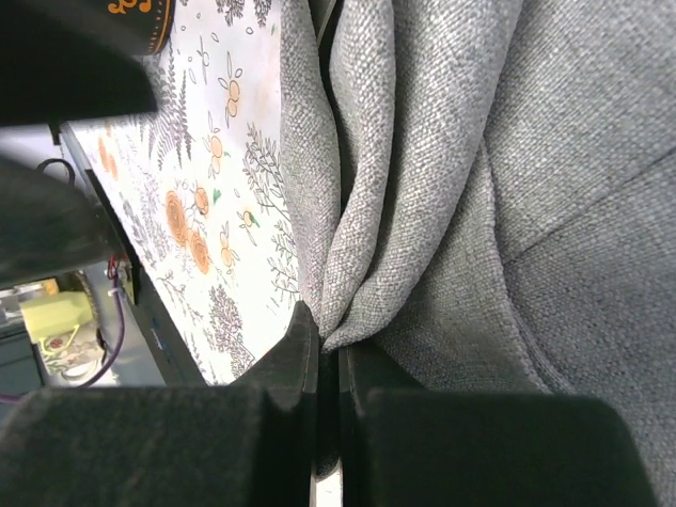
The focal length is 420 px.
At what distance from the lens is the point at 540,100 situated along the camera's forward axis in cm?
8.5

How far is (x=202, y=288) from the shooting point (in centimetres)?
28.5

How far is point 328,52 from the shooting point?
10.7 centimetres

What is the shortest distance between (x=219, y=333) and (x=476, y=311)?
21.1 centimetres

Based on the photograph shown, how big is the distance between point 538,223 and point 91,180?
1.871 ft

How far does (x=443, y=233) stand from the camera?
0.322 ft

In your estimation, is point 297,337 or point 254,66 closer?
point 297,337

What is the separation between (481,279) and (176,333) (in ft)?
1.07

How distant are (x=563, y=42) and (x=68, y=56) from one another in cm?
9.9

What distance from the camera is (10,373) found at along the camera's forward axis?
5.573 feet

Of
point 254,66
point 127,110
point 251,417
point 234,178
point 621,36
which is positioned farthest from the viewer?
point 234,178

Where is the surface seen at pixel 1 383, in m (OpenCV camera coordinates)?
(-1.366, 0.529, 1.675)

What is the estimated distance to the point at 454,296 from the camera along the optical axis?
0.11 meters

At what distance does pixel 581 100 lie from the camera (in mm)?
80

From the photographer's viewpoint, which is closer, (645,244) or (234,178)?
(645,244)

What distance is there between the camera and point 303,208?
115 millimetres

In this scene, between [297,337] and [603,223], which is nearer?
[603,223]

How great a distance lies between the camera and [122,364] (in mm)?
718

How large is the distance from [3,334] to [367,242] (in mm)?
2114

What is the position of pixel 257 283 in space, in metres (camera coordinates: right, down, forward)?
(-0.041, 0.015, 0.213)

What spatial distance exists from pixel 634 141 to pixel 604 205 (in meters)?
0.01

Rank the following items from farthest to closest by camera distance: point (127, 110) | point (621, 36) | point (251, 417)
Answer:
point (127, 110) → point (621, 36) → point (251, 417)

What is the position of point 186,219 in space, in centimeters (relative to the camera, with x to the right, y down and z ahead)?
(-10.1, -2.3, 27.8)
